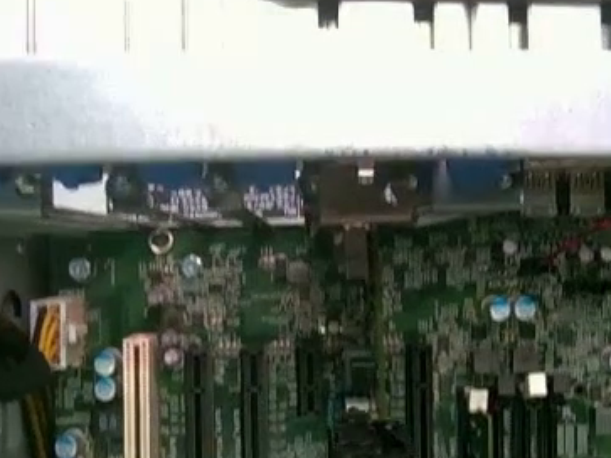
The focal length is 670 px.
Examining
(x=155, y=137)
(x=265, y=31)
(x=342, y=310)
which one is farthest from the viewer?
(x=265, y=31)

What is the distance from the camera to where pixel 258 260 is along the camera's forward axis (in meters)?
0.251

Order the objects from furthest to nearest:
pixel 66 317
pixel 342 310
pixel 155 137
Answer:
pixel 342 310
pixel 66 317
pixel 155 137

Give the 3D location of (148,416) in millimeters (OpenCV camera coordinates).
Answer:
(-55, 67, 237)

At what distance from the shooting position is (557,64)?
0.332 feet

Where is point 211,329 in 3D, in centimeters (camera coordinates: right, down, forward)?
(-3.5, 3.7, 24.9)

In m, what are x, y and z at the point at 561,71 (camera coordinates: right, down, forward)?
(0.040, -0.024, 0.101)

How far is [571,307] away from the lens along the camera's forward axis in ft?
0.815

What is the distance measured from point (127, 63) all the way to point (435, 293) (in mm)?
175

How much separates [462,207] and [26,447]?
18.7 centimetres

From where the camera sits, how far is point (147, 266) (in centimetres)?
25.0

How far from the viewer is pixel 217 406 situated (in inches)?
9.74

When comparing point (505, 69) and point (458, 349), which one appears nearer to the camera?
point (505, 69)

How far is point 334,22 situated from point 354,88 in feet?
0.613

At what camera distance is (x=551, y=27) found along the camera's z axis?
0.901ft

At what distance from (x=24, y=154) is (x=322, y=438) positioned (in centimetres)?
17.9

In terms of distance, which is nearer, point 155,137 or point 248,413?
point 155,137

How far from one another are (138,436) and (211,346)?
40mm

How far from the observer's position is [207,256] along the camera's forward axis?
0.251m

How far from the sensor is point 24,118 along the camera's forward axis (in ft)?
0.329

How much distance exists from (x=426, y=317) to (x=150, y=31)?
0.527 ft

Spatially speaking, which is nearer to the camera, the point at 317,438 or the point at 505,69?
the point at 505,69

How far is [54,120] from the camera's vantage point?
10.0 centimetres
